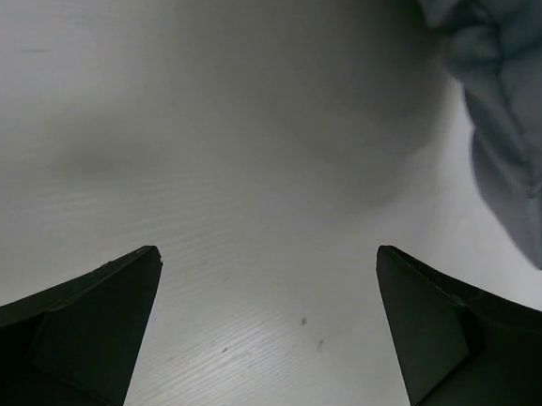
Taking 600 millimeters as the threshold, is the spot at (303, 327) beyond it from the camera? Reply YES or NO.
NO

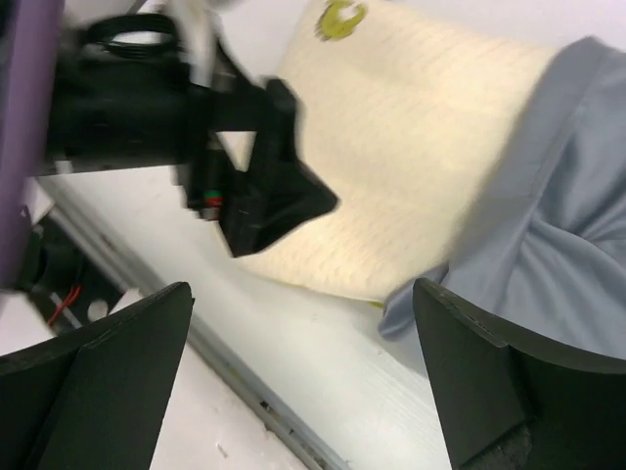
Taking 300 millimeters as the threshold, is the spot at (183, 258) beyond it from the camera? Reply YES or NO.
YES

